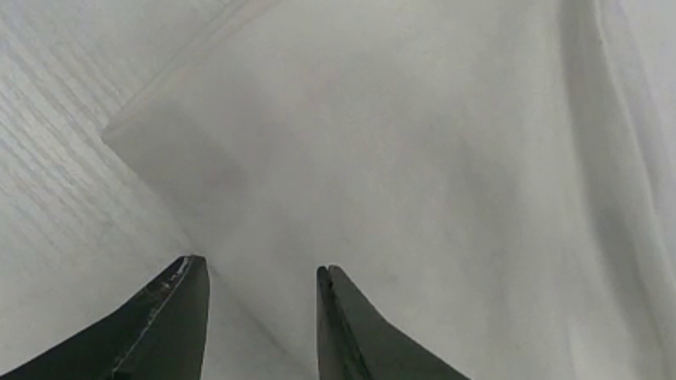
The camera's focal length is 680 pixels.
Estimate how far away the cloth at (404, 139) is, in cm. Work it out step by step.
True size ≈ 13.3 cm
Opposite edges: (169, 203), (640, 75)
Apparent size = √((640 - 169)² + (203 - 75)²) = 488 px
Depth = focal length · true size / apparent size = 680 · 13.3 / 488 = 18.5 cm
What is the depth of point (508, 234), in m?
0.192
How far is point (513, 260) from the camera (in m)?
0.194
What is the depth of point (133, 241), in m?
0.184
